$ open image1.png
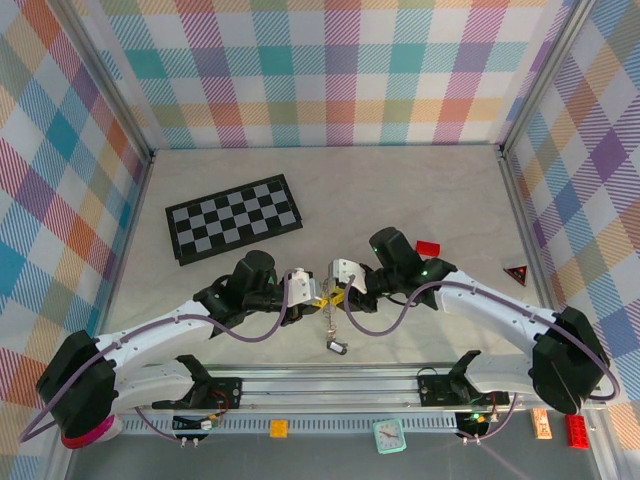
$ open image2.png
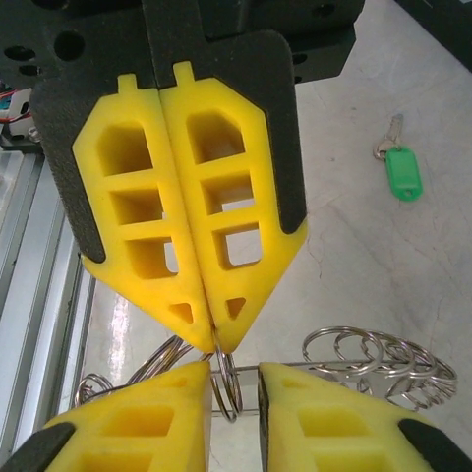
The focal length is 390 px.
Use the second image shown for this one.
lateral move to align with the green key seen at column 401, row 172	right 13 centimetres
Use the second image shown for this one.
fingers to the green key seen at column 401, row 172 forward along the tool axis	21 centimetres
